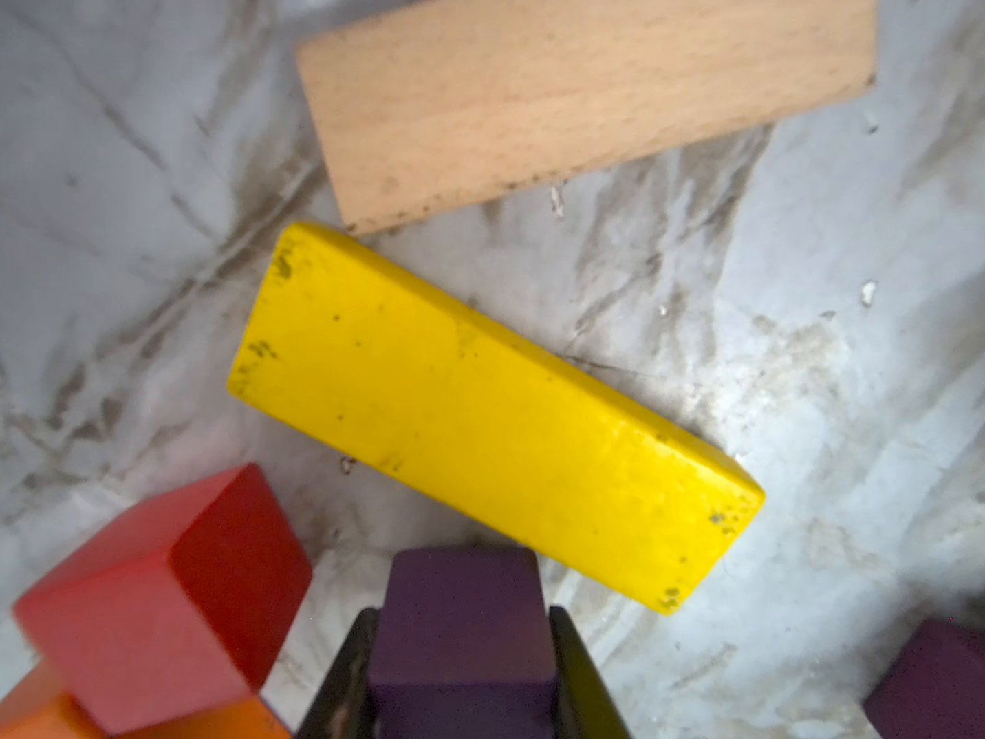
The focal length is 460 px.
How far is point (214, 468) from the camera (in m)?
0.09
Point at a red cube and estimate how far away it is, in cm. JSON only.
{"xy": [159, 618], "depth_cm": 7.2}
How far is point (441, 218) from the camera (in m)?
0.08
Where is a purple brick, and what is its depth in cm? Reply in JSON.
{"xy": [975, 702], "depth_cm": 9.1}
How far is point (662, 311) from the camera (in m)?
0.08
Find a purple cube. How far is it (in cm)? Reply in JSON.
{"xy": [425, 670], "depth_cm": 7.0}
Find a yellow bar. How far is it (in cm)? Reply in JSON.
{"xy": [375, 363], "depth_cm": 7.0}
